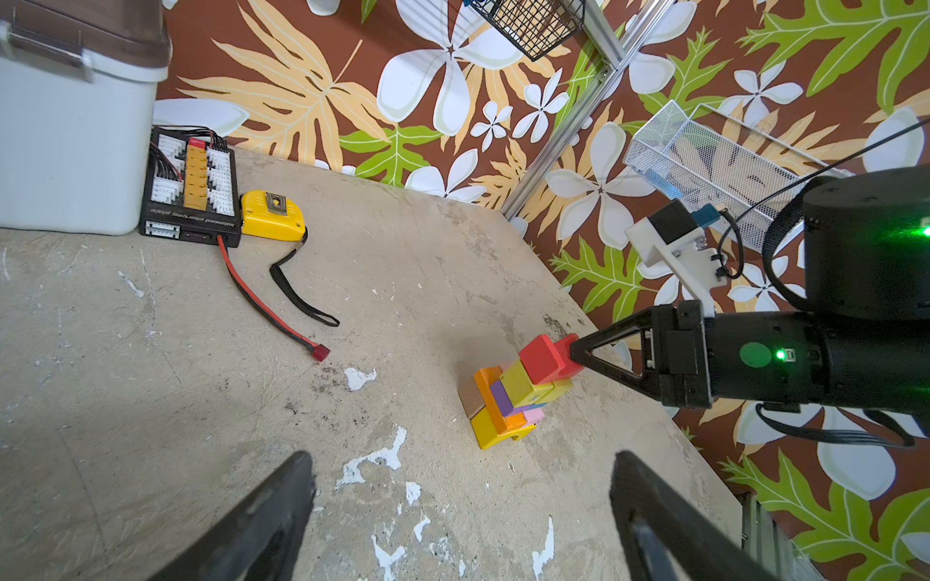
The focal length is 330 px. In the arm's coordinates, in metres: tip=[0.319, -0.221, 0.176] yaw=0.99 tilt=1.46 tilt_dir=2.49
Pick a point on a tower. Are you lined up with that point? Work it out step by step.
Tower: at (508, 402)
Where the gripper would land if lowered straight down: below the picture
Offset right in the picture ≈ 0.117 m
Offset up in the picture ≈ 0.138 m
Picture right, in the arm's axes = (cos(yaw), sin(yaw)) = (cos(0.99), sin(0.99)) = (0.549, 0.836)
Picture up, in the arm's axes = (-sin(yaw), cos(yaw)) = (-0.836, 0.549)
Move = offset right * picture right + offset up * picture up = 0.117 * (0.549, 0.836) + 0.138 * (-0.836, 0.549) = (-0.051, 0.174) m
Goal = tip + move = (0.319, -0.221) + (-0.051, 0.174) = (0.268, -0.047) m
Length of the move = sqrt((-0.051)^2 + 0.174^2) = 0.181 m
Lined up (within 0.02 m)? 0.181 >= 0.02, so no
